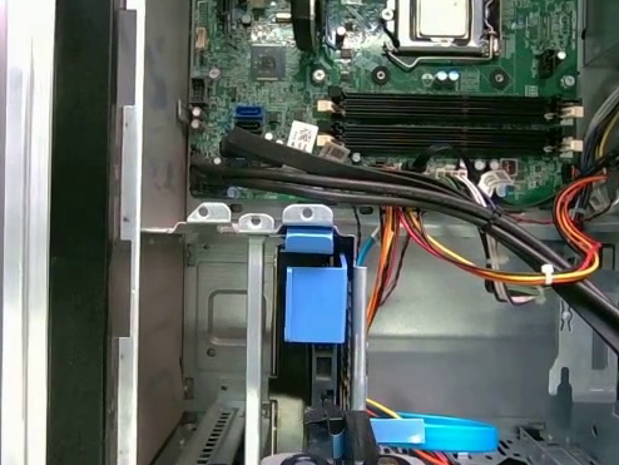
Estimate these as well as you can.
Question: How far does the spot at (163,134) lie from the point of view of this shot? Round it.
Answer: About 27 centimetres

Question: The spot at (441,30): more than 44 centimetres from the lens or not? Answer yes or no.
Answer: No

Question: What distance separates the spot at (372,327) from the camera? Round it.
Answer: About 33 centimetres

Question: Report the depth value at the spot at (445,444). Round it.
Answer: About 17 centimetres

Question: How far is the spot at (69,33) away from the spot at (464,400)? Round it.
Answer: About 30 centimetres

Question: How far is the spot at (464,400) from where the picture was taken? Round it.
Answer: About 33 centimetres

